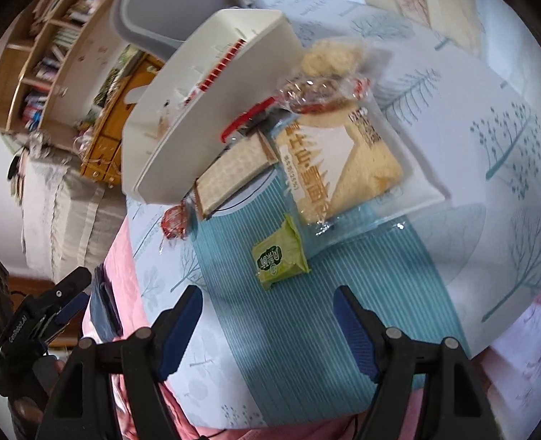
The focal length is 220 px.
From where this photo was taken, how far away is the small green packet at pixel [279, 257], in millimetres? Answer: 181 mm
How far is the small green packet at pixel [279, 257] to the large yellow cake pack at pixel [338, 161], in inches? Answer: 3.7 in
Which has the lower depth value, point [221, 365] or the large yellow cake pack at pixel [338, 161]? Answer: the large yellow cake pack at pixel [338, 161]
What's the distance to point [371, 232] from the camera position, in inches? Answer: 6.8 in
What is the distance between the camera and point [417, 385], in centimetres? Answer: 11.6 cm
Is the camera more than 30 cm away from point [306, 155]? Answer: no
